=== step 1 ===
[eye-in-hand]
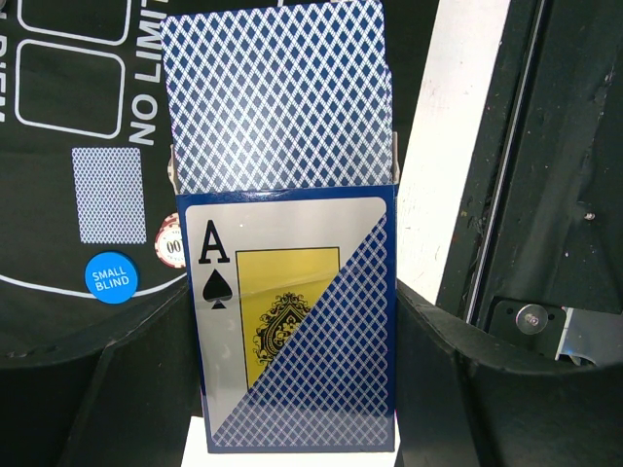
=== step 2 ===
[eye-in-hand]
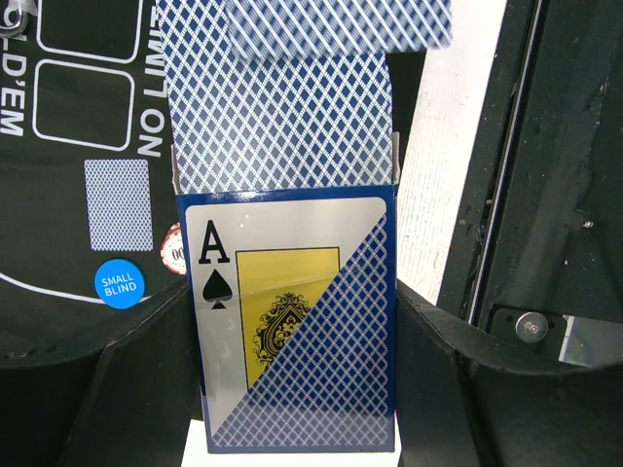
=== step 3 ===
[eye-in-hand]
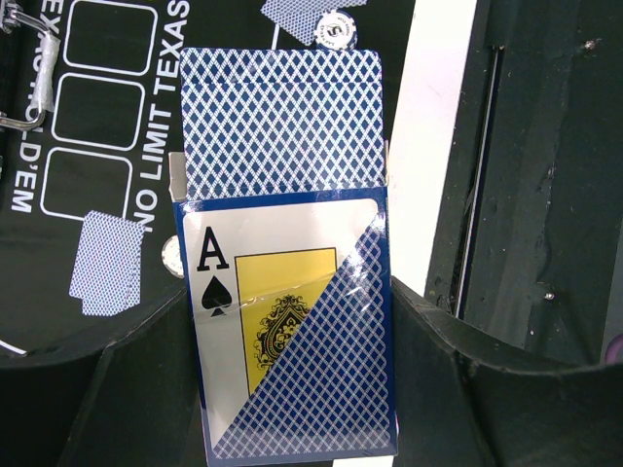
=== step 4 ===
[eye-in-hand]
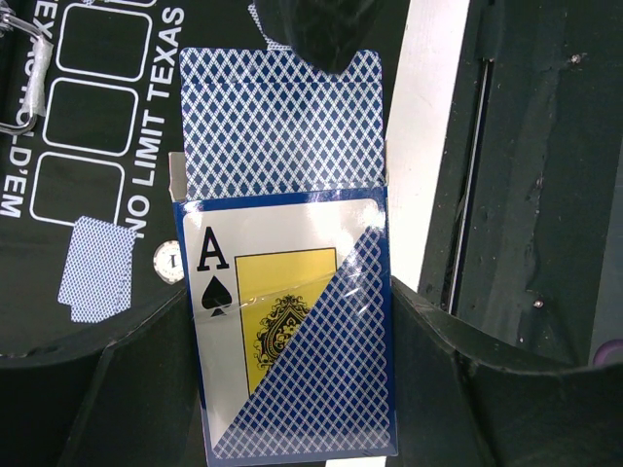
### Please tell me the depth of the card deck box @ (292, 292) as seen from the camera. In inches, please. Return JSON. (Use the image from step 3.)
{"result_in": 4.7}

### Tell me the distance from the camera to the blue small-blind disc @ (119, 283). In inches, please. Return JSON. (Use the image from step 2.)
{"result_in": 14.7}

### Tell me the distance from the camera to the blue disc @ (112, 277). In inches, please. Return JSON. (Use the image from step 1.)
{"result_in": 14.2}

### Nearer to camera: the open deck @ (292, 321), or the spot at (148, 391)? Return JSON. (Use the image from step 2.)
{"result": "spot at (148, 391)"}

